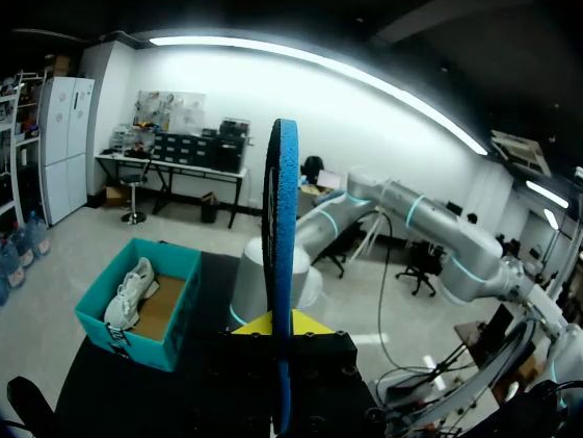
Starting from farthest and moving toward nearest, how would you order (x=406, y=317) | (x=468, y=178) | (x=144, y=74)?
1. (x=468, y=178)
2. (x=144, y=74)
3. (x=406, y=317)

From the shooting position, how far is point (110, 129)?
91.95 inches

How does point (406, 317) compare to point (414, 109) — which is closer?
point (406, 317)

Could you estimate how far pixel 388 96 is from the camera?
9.114 ft

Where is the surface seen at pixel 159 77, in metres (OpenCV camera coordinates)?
(-1.959, -2.169, 2.352)

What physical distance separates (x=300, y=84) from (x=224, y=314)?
2.980m

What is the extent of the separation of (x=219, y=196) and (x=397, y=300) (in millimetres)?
2839

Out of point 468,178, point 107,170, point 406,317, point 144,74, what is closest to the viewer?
point 406,317

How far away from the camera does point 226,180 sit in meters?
3.096

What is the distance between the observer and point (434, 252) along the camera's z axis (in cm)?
274.7

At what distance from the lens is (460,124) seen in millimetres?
2639

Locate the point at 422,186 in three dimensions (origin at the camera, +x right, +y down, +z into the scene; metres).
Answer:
(2.323, -0.591, 3.375)

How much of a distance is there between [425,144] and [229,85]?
10.595 ft

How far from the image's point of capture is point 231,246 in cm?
248.3

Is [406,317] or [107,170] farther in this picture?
[107,170]

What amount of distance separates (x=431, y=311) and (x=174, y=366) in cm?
279.4

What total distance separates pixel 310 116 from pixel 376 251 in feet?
7.619

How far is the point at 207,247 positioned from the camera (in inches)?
91.15

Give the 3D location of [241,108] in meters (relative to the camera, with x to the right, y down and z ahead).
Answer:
(-0.674, -1.524, 2.699)

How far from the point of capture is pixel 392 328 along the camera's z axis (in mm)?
1802

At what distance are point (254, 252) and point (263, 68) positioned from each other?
122.78 inches

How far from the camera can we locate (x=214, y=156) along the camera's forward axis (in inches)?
100.49
